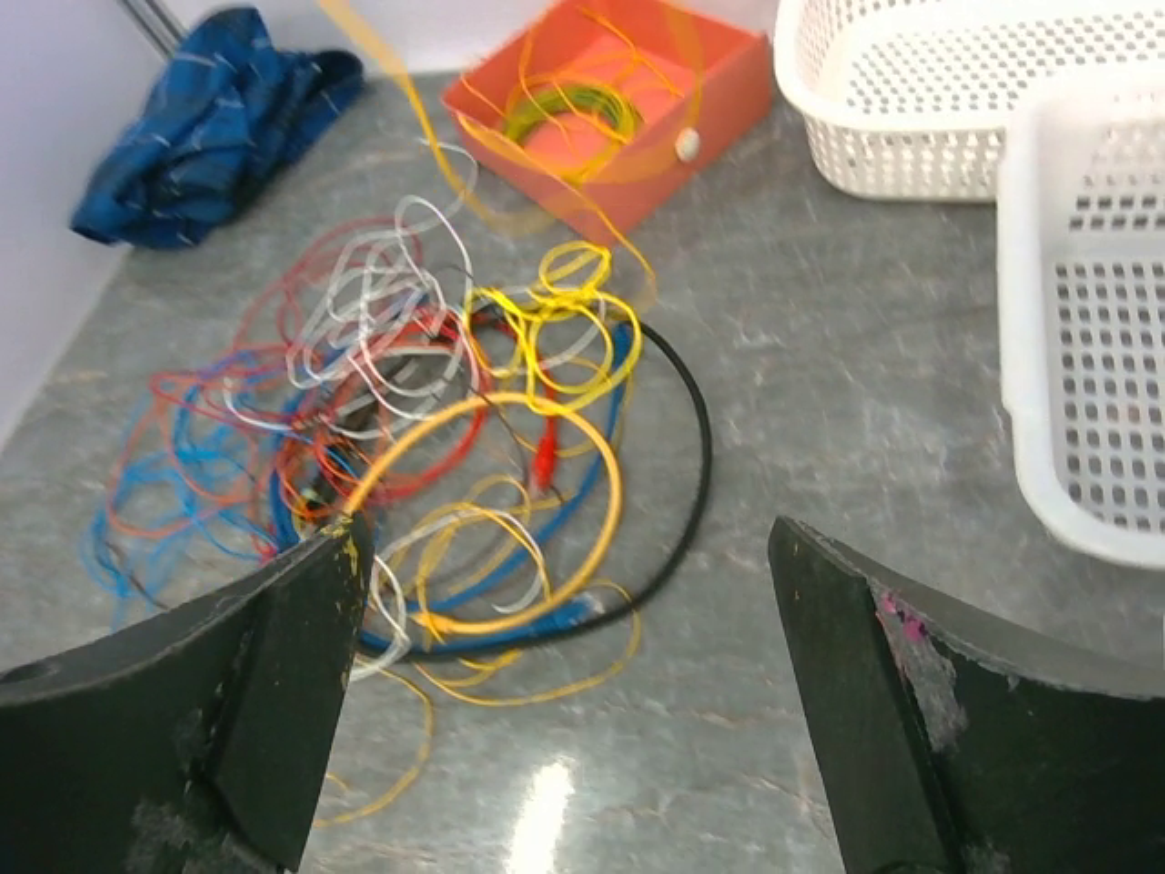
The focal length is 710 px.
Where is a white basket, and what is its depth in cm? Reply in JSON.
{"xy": [1082, 172], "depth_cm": 38.9}
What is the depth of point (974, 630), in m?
0.087
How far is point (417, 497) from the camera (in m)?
0.476
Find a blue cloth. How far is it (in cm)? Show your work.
Location: (237, 108)
Endpoints: (109, 241), (286, 51)
Size in pixels = √((286 − 109)² + (241 − 51)²) = 260 px
Actual size ≈ 24.8 cm
Depth = focal length × actual size / size in pixels = 710 × 24.8 / 260 = 67.7 cm
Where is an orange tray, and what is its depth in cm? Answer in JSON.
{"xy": [730, 64], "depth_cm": 50.0}
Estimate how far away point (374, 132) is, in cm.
69.0
